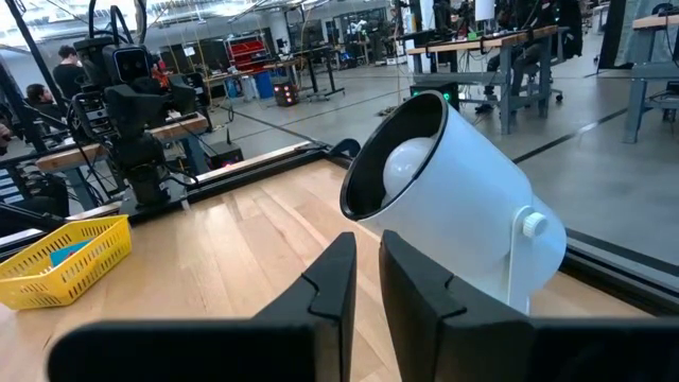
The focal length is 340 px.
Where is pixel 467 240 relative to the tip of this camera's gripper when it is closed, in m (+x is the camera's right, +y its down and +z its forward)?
(0.075, 0.016, 0.119)

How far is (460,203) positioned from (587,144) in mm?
3023

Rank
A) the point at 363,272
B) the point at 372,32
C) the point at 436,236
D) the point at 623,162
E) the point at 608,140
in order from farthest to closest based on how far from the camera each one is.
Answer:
the point at 372,32 > the point at 608,140 > the point at 623,162 > the point at 363,272 > the point at 436,236

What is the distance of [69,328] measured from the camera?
0.394 m

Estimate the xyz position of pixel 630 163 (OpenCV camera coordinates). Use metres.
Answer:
(1.908, -0.161, 2.227)

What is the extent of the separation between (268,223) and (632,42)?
3.023 metres

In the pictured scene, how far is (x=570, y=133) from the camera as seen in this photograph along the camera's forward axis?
287.7 centimetres

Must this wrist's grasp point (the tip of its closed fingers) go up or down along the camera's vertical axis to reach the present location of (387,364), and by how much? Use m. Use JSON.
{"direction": "down", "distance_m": 0.122}

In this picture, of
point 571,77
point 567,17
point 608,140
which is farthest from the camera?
point 571,77

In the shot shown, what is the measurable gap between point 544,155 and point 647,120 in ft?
3.333

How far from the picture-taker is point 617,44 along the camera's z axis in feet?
14.077

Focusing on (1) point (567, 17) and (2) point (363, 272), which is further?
(1) point (567, 17)

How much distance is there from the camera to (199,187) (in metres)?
0.728

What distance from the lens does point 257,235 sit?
51.6cm

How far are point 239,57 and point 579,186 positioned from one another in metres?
5.000

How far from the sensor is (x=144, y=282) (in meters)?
0.451

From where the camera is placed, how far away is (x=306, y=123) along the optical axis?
15.625 ft

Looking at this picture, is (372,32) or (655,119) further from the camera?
(372,32)

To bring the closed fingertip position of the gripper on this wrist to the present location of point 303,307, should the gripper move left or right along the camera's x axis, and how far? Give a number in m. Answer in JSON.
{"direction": "left", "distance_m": 0.017}

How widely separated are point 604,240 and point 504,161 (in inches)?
71.38

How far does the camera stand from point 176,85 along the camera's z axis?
507 mm

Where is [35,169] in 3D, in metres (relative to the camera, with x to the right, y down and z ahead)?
(-1.455, -0.093, 1.644)

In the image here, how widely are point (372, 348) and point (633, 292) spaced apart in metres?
0.217

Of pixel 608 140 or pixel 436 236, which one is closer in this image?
pixel 436 236

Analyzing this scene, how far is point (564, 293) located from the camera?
11.85 inches

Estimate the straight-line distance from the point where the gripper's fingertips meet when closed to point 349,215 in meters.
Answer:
0.137

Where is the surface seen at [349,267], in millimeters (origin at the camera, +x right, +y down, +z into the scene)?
(3, 18, 80)
